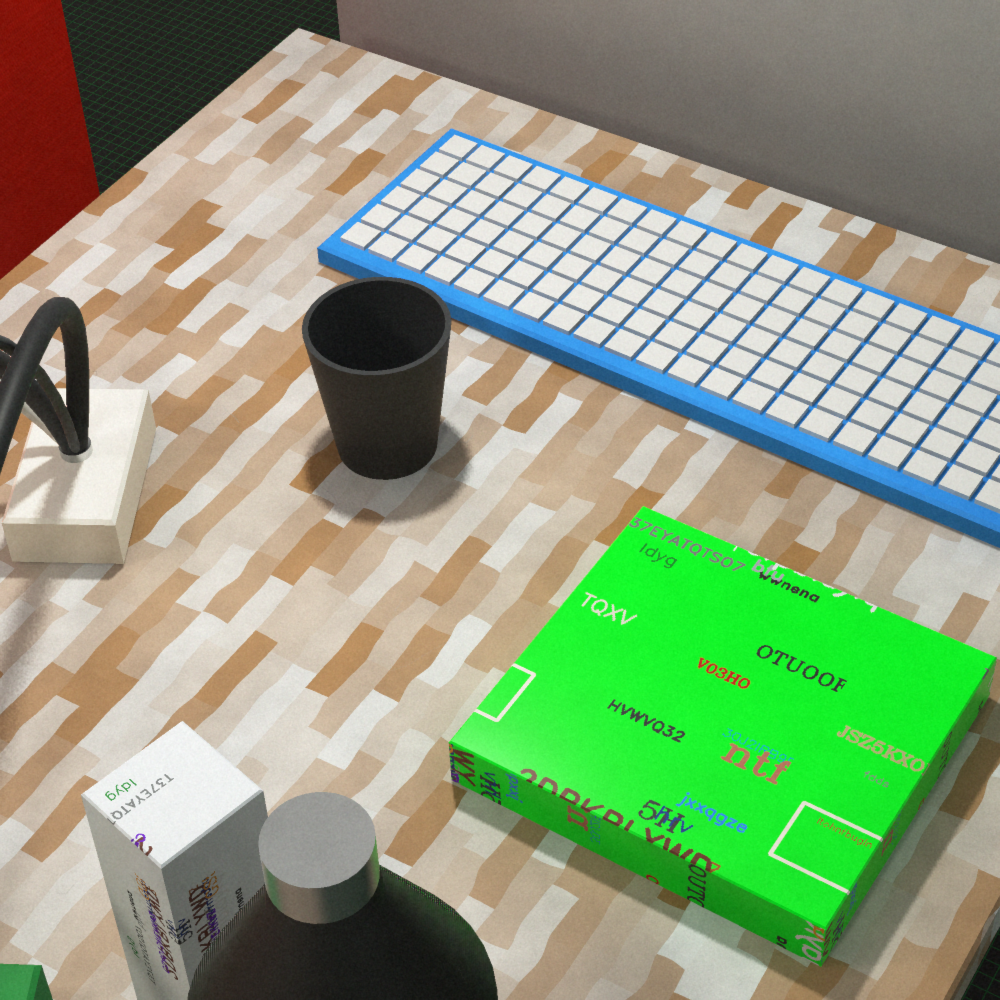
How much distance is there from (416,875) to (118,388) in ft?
1.151

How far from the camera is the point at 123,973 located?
0.891m

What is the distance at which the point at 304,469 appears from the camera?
1095mm

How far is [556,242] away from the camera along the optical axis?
118.9 centimetres

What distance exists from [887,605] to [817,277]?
221 millimetres

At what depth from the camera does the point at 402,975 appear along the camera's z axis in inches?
22.66

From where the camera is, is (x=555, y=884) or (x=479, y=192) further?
(x=479, y=192)

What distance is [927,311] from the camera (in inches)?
45.07

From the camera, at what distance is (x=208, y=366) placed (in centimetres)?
115.2

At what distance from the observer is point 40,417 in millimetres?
1028

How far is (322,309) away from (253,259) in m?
0.163

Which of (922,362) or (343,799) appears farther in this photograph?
(922,362)

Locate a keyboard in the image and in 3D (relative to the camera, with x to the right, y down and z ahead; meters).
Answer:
(698, 323), at (0.104, -0.092, 1.139)

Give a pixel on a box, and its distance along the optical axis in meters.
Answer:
(726, 729), 0.935 meters

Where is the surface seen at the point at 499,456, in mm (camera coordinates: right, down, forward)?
(0, -22, 1098)

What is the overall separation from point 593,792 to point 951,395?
31.4 cm

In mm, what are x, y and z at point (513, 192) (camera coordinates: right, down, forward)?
(8, -173, 1222)

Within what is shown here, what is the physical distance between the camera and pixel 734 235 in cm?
119.4

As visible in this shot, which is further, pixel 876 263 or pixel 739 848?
pixel 876 263
